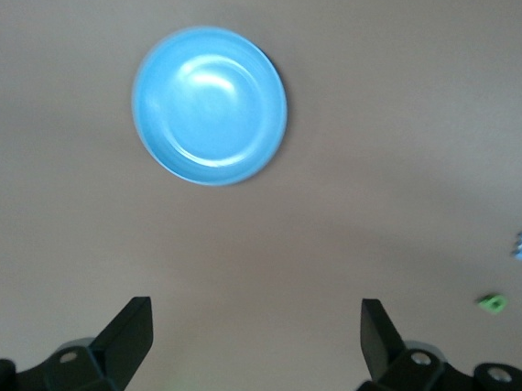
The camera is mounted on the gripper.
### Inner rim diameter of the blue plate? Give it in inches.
7.6

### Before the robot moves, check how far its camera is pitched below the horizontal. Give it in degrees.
74

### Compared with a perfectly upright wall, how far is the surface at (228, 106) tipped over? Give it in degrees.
90

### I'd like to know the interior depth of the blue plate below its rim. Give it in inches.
0.9

